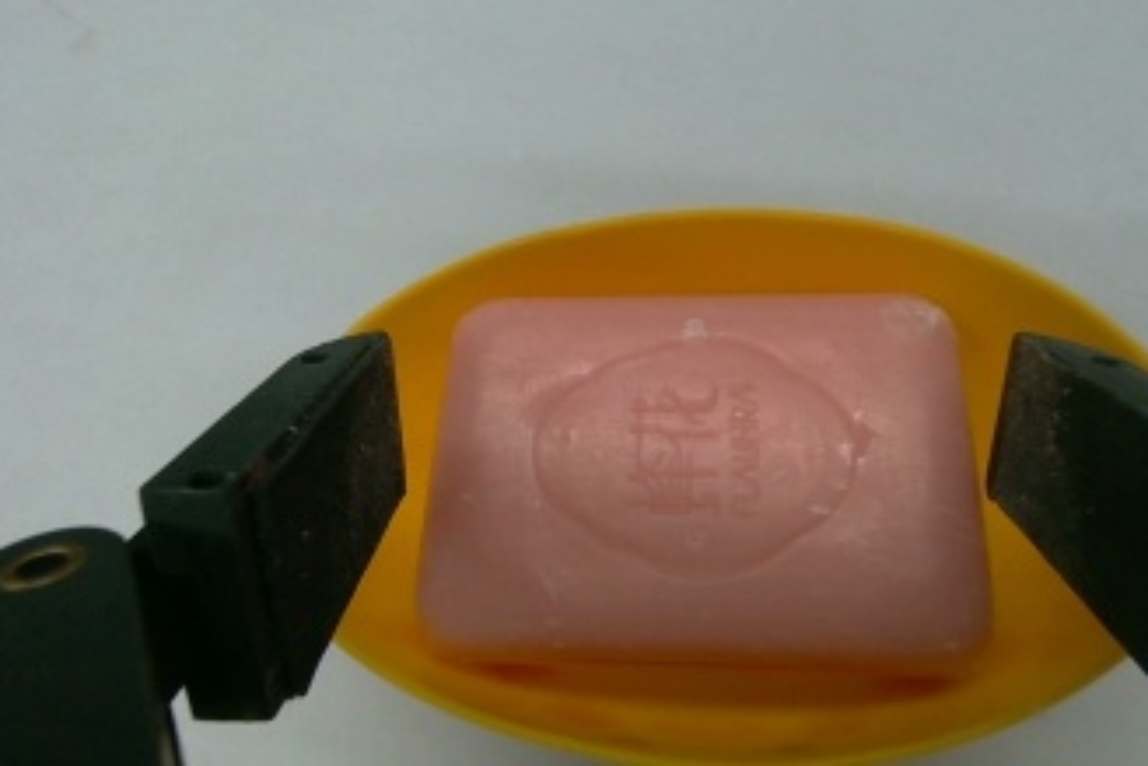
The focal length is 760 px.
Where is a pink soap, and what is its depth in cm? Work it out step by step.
Pixel: (701, 498)
Edges: (705, 299), (705, 659)
Size in pixels = 659 − 299 = 360 px
Real size ≈ 4.9 cm
Depth = focal length × real size ÷ size in pixels = 760 × 4.9 ÷ 360 = 10.3 cm
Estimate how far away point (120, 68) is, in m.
0.223
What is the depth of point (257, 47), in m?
0.219
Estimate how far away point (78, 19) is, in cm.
23.3
